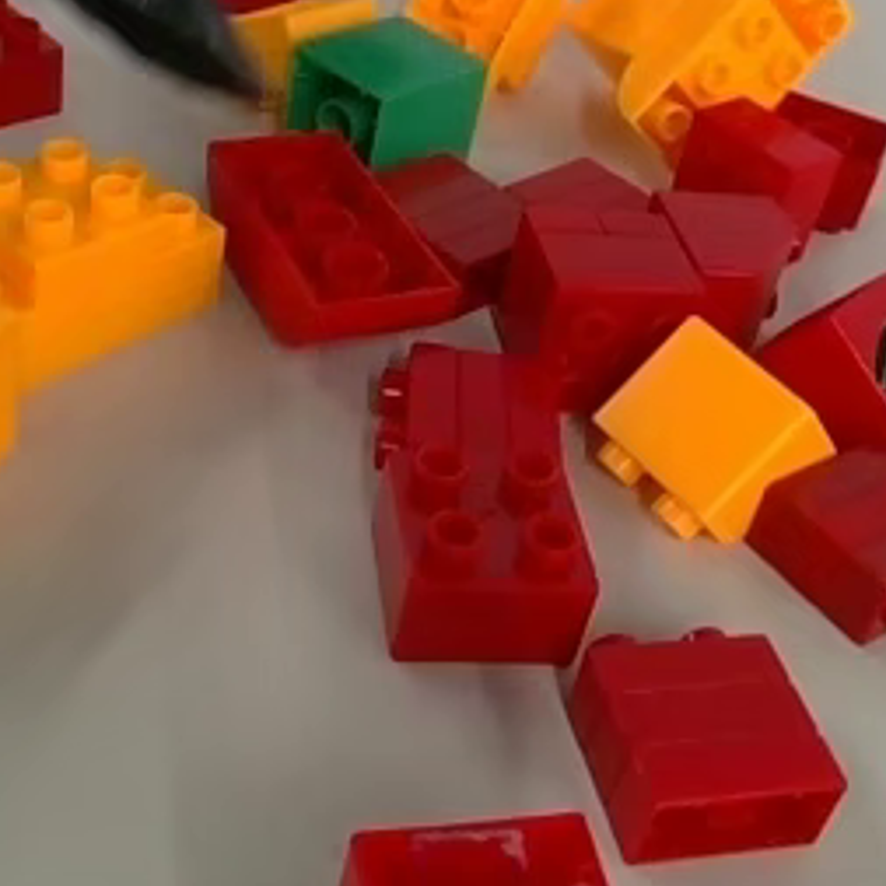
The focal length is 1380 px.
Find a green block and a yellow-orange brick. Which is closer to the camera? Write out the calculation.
Green block: at (383, 85), depth ≈ 31.2 cm
Yellow-orange brick: at (702, 421), depth ≈ 25.0 cm
Depths: 25.0 < 31.2
Answer: yellow-orange brick
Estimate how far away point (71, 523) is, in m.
0.235
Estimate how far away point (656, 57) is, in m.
0.349
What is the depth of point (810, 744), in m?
0.200
